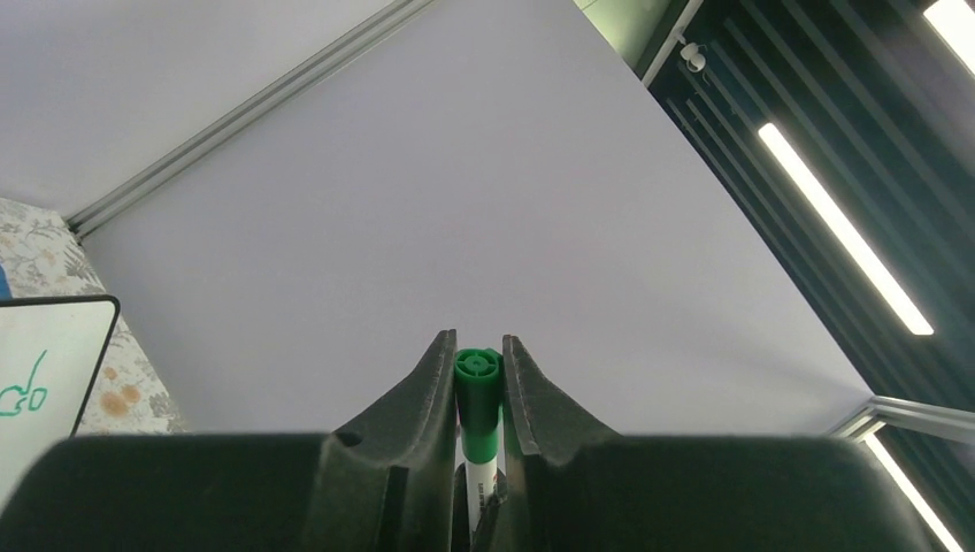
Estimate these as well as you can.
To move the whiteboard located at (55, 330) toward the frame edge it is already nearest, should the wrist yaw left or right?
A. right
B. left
A
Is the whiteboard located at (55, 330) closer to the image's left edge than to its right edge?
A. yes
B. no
A
